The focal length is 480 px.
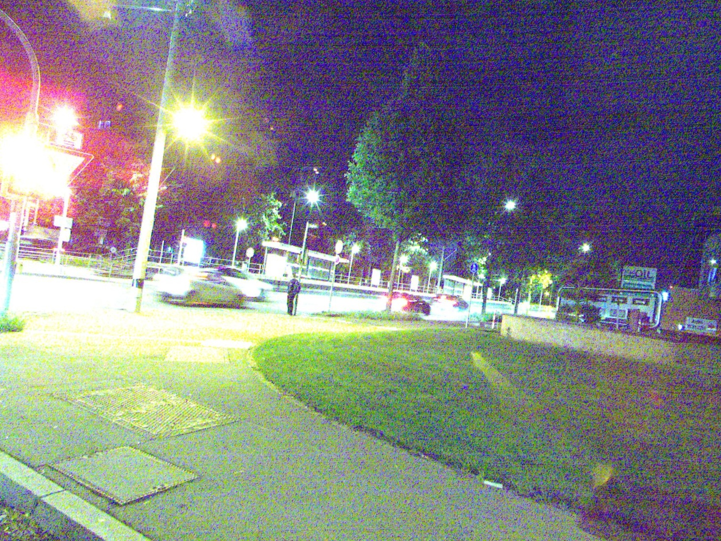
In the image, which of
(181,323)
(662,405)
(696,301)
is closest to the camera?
(662,405)

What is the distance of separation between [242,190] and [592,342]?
53132 mm

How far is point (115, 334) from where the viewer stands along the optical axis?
9.36m

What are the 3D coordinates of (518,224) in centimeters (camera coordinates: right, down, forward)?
(1146, -320, 3430)

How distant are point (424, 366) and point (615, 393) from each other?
240cm

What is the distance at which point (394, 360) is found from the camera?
7068mm

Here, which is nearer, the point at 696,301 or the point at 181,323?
the point at 181,323

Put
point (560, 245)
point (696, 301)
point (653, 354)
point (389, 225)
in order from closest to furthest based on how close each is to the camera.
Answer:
point (653, 354) < point (389, 225) < point (560, 245) < point (696, 301)

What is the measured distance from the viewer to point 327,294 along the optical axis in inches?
1754

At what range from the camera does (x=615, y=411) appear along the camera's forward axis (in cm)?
510

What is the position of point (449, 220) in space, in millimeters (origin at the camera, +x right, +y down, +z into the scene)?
(4747, -2540, 25288)

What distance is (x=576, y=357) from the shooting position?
6.65 m

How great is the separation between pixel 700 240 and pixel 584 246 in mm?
12893

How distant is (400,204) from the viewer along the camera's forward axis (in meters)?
23.4

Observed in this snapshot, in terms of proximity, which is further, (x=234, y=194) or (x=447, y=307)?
(x=234, y=194)

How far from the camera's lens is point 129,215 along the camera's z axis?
48757 millimetres

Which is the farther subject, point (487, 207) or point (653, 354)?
point (487, 207)

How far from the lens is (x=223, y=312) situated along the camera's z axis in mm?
17376

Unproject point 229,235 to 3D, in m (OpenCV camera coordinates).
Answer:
(-15.11, -3.88, 56.56)

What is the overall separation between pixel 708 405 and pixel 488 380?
2487mm

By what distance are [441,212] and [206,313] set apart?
12429 mm

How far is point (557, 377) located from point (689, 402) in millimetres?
1461

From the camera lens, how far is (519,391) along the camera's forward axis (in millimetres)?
5643
